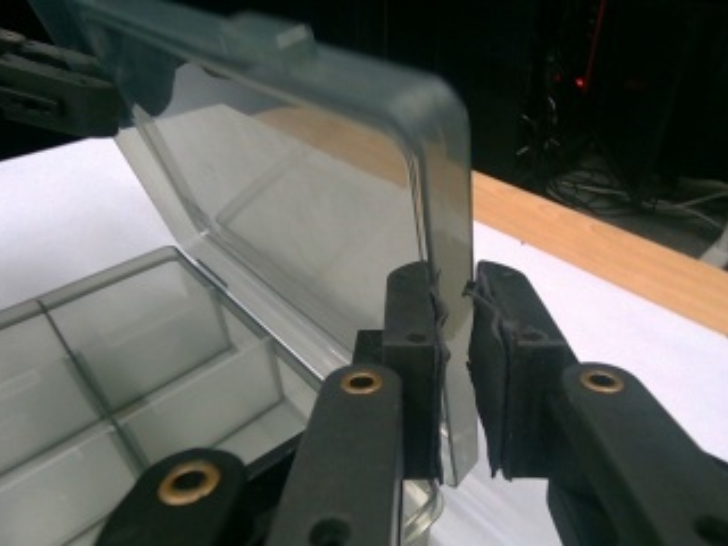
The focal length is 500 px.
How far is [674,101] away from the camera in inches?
53.53

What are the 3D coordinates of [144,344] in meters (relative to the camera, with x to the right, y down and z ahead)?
(-0.098, 0.032, 0.233)

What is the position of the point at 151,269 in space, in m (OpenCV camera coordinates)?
(-0.111, -0.002, 0.271)

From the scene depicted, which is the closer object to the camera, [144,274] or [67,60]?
[67,60]

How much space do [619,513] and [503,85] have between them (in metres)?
1.562

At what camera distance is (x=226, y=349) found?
0.266m

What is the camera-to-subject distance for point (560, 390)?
6.6cm

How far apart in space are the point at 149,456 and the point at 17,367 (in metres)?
0.098

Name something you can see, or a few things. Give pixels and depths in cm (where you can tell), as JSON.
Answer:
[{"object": "box", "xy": [78, 365], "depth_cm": 21.5}, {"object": "lid", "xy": [292, 171]}]

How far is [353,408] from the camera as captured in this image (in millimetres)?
62

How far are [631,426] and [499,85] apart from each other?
155.7cm

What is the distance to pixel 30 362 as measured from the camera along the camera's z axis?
25.0cm

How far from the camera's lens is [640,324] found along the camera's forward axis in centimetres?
26.7

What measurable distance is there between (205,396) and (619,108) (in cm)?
179.1

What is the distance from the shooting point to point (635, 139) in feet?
5.045

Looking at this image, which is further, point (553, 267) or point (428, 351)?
point (553, 267)

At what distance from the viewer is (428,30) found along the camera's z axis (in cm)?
147.9

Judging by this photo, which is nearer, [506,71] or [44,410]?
[44,410]
